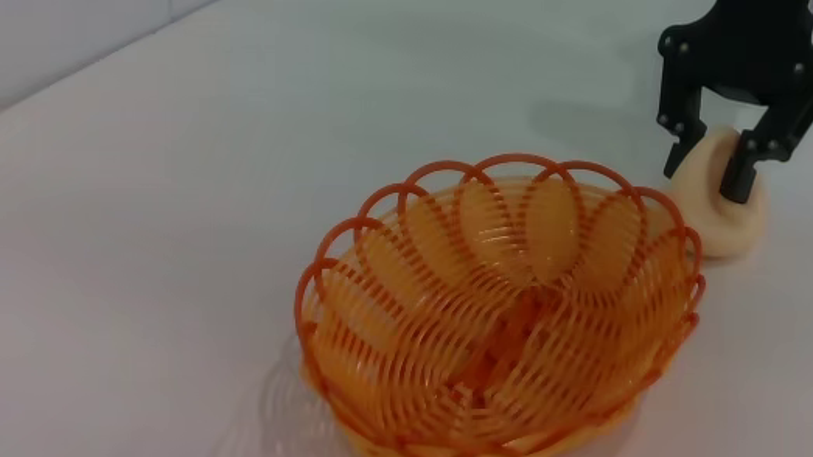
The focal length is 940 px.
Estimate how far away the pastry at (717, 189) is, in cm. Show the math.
Physical size ≈ 5.8 cm
Edges: (693, 149), (752, 246)
Apparent size = √((752 - 693)² + (246 - 149)²) = 114 px
Depth = focal length · physical size / apparent size = 940 · 5.8 / 114 = 47.8 cm
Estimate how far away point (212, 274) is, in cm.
43.0
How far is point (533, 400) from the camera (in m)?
0.34
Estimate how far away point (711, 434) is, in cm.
36.6
